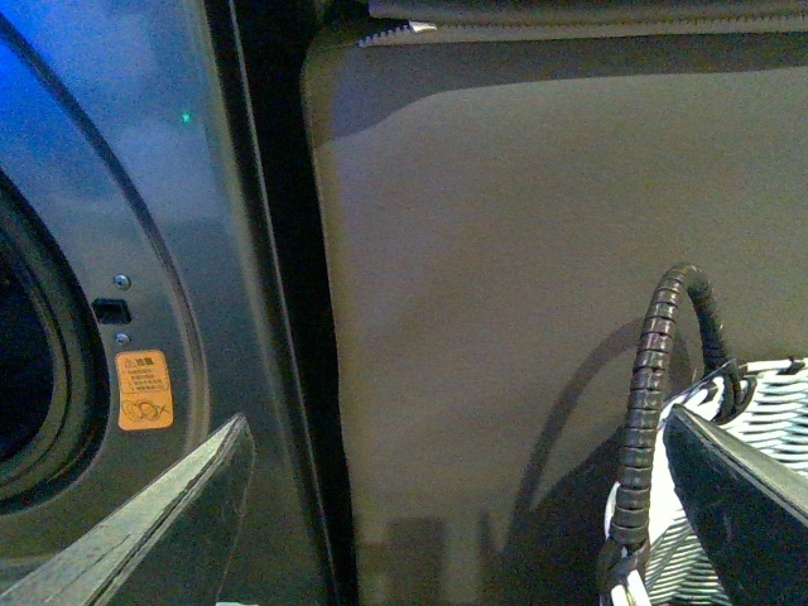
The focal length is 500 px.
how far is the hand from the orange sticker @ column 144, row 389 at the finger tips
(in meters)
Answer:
About 0.268 m straight-line.
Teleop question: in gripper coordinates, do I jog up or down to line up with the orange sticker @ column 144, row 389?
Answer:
Move the gripper down.
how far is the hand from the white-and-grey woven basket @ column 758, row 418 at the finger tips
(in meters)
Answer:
About 0.277 m straight-line.
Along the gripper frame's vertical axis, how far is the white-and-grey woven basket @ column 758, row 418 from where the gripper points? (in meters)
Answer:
You'd move 0.131 m down.
